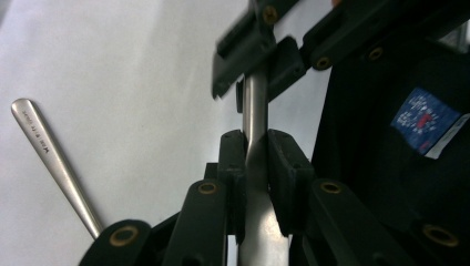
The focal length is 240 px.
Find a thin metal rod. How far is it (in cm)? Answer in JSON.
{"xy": [24, 112], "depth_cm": 14.9}
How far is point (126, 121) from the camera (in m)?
0.16
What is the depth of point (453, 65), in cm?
21.1
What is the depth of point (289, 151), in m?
0.08
